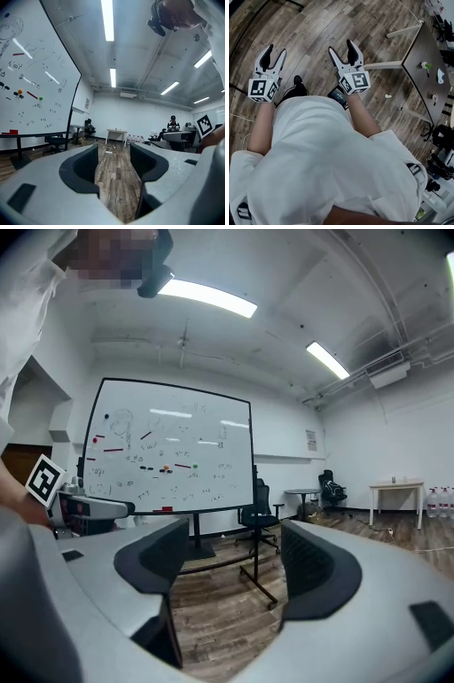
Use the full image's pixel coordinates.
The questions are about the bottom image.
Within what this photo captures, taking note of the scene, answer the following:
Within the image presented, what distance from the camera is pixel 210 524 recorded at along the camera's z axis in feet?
7.15

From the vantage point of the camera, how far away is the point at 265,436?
8.933ft

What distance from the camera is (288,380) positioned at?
8.782 ft

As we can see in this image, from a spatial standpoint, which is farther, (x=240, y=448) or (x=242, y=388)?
(x=242, y=388)

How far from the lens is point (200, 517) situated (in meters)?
2.14

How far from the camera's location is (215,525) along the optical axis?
2215 mm

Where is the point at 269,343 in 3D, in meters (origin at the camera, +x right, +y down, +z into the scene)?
(0.757, -2.094, 1.960)

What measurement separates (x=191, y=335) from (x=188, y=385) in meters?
0.88

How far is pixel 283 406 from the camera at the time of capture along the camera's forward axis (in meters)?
3.06

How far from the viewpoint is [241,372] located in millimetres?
2497

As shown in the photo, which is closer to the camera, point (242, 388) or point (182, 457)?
point (182, 457)

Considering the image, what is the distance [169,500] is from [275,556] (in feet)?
5.23

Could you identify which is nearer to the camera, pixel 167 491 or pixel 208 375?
pixel 167 491

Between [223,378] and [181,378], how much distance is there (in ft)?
2.79

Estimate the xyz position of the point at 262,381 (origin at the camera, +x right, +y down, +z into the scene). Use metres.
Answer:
(0.802, -1.702, 2.731)

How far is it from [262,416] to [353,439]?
2.62 metres

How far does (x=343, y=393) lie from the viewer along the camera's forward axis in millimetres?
2904

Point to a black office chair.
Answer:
[260,509]
